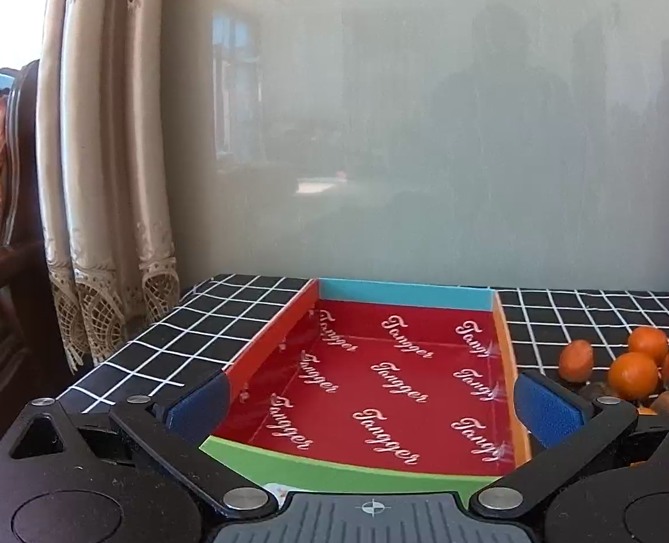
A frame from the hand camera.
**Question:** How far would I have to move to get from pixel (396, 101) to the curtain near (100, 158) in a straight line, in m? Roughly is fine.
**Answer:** 0.42 meters

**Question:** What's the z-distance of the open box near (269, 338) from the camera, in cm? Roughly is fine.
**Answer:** 31 centimeters

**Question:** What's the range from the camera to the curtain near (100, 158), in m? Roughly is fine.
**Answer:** 0.54 meters

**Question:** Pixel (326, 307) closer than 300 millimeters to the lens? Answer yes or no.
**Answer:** No

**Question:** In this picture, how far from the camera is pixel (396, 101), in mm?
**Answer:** 544 millimeters

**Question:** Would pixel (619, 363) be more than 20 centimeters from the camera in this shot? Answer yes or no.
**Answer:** Yes

